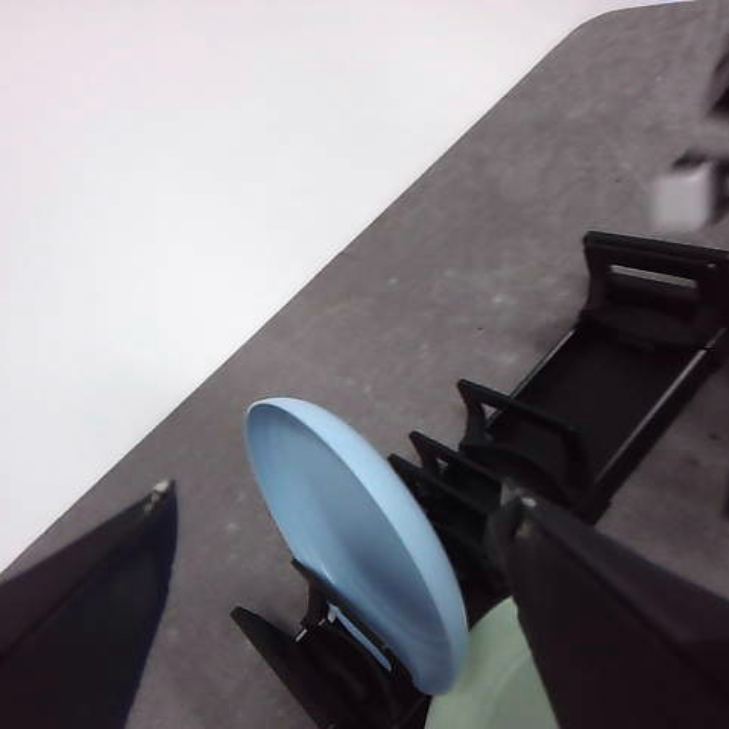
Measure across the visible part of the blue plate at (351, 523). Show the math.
True size: about 18.4 cm
Edges: (248, 411), (466, 643)
Size in the image = sqrt((466 - 248)^2 + (643 - 411)^2) = 318 px
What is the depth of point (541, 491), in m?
0.469
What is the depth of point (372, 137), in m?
0.868
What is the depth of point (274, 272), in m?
0.843
